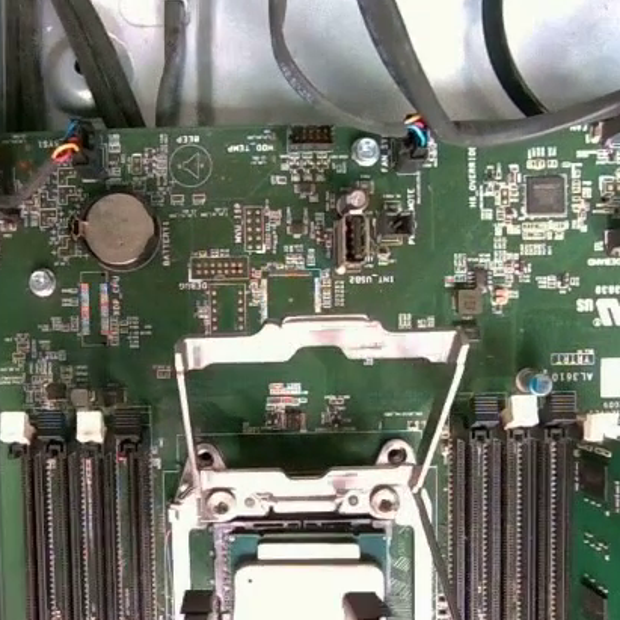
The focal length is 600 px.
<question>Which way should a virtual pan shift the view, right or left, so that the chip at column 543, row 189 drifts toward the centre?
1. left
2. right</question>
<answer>2</answer>
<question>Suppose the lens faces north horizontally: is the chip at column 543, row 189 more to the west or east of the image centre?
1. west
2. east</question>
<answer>2</answer>
